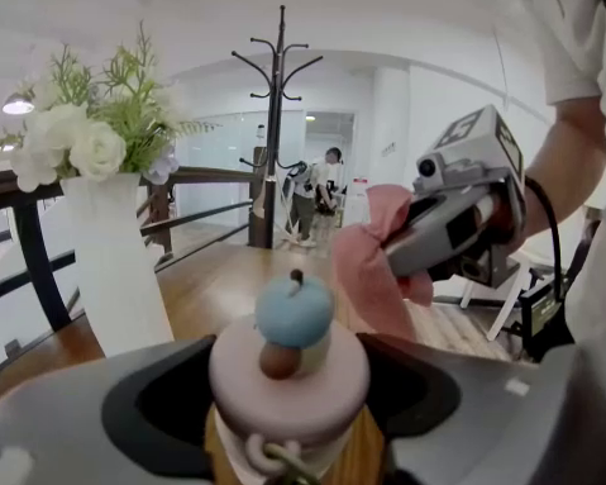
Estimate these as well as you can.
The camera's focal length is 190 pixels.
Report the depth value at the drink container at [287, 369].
0.2 feet

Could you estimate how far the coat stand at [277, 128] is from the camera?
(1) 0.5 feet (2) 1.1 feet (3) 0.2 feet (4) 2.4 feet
(4) 2.4 feet

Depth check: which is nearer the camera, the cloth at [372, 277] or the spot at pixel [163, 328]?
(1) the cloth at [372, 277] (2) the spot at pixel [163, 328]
(1) the cloth at [372, 277]

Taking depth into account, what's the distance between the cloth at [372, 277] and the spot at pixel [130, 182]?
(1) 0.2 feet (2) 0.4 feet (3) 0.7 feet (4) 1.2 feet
(3) 0.7 feet

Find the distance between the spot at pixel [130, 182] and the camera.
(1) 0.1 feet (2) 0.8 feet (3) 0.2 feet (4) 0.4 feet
(4) 0.4 feet

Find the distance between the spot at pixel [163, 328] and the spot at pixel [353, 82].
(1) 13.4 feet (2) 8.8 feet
(1) 13.4 feet

